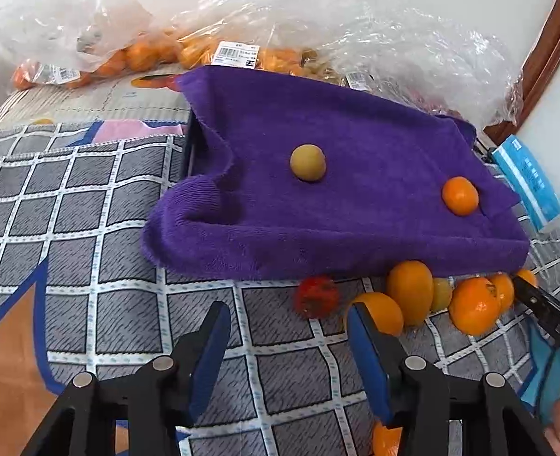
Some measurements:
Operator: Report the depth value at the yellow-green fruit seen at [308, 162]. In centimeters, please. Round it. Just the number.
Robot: 20
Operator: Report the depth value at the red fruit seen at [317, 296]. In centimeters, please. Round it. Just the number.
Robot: 15
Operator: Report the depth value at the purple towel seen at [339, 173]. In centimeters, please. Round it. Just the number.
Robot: 23
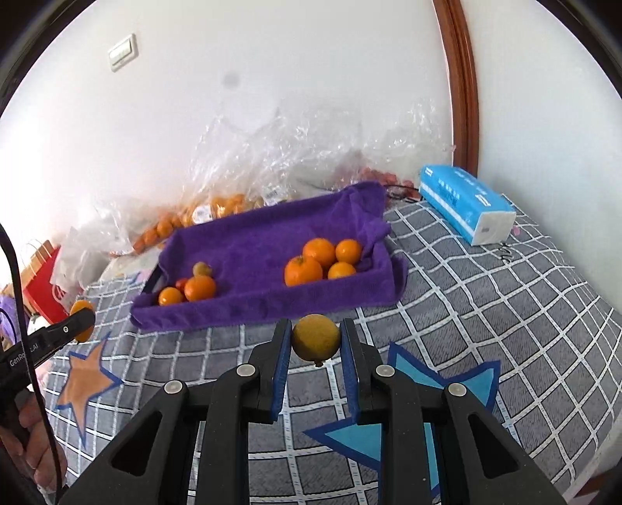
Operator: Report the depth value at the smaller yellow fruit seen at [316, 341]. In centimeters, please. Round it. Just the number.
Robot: 11
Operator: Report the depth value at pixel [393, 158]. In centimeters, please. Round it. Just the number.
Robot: 44
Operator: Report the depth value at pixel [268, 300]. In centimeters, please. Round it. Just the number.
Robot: 24
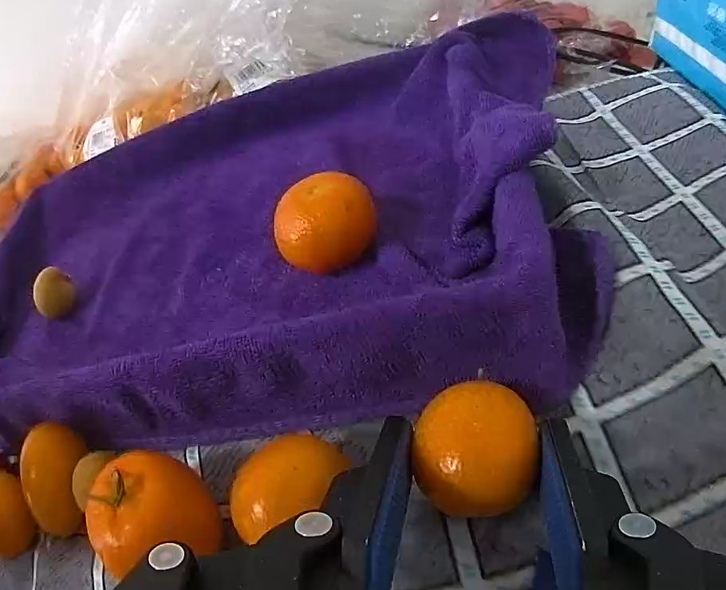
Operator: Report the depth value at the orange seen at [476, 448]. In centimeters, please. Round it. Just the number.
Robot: 10
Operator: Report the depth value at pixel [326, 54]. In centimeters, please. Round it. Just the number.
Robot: 31
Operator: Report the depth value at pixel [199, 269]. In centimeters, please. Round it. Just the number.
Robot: 22
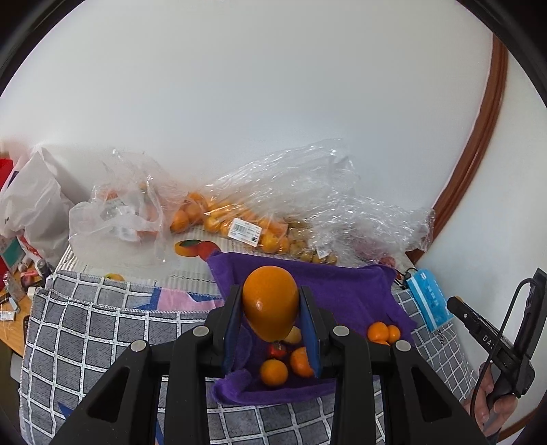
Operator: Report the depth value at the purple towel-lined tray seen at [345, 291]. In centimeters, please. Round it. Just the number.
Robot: 37
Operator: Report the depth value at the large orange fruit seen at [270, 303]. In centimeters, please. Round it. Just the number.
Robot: 10
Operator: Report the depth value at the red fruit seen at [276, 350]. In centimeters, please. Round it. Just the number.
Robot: 23
